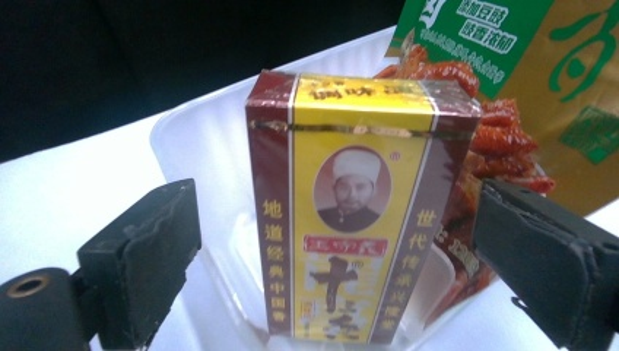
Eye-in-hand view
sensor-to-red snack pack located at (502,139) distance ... 0.118 meters
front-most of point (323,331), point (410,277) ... point (410,277)
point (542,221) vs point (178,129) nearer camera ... point (542,221)
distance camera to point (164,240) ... 0.071 meters
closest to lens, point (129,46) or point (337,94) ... point (337,94)
